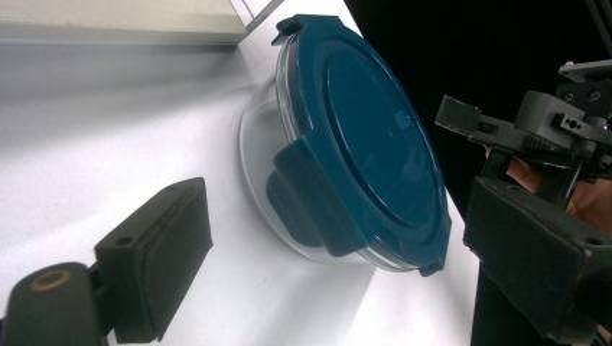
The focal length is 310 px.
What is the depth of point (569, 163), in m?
0.227
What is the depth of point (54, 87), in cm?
12.1
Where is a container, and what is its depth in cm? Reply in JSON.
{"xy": [342, 176], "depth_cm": 12.8}
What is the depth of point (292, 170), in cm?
12.3
